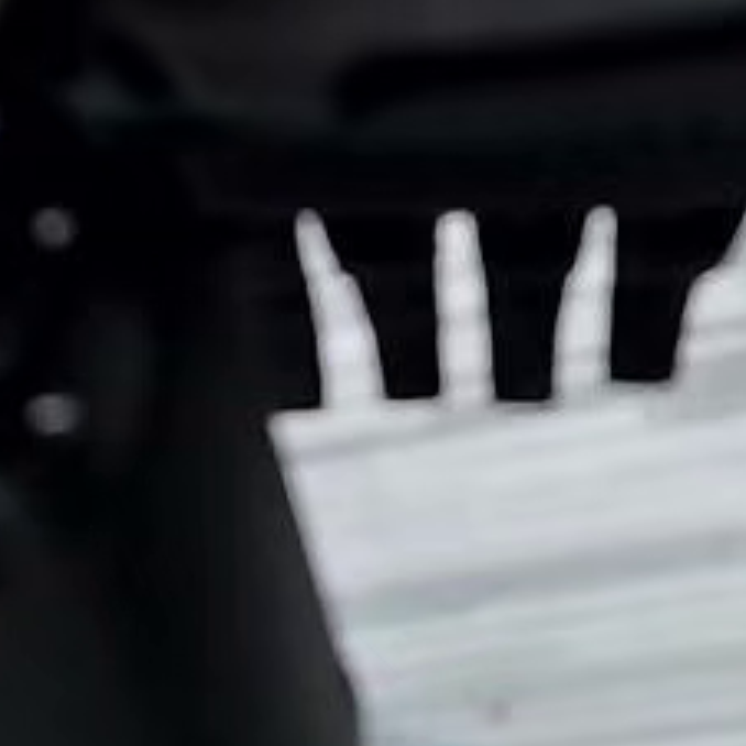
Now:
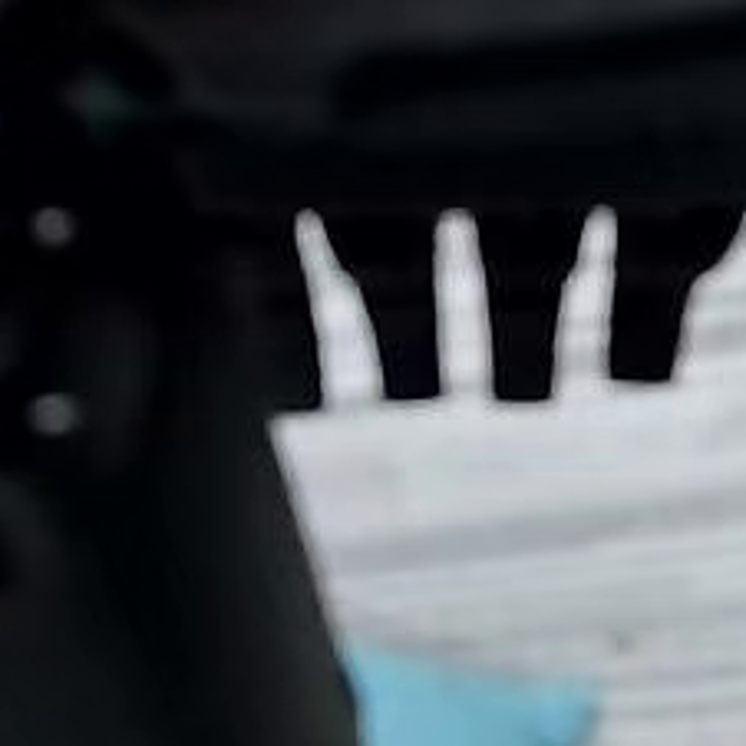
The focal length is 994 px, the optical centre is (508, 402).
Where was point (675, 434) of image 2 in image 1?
[553, 493]
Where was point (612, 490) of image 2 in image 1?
[486, 554]
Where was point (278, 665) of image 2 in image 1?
on the gripper
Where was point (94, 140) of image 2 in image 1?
on the gripper
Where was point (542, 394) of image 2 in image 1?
on the gripper
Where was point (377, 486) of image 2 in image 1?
hidden
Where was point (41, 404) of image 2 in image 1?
on the gripper
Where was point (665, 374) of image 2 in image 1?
on the gripper
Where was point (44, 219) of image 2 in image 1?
on the gripper
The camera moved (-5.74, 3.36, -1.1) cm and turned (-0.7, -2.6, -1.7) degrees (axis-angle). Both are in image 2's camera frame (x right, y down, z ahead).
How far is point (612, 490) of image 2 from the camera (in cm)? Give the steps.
Same point in image 1: (486, 554)
Lens distortion: small
Corrected for the turn = (486, 554) rotated by (0.7, 2.6, 1.7) degrees = (527, 542)
Parallax in x = 527 - 612 = -85 px
Pixels from centre = 527 - 508 = 19 px
Depth = (focal length * move right - pixels from centre * move ahead) / parallax = (994 * (-5.74) - 19 * (-1.1)) / (-85) = (-5705.56 - (-20.9)) / (-85) = -5684.66 / (-85) = 66.9 cm
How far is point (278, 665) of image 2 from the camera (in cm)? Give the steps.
Same point in image 1: it moves with the camera, so can't triangulate
Estimated depth: about 9.0 cm
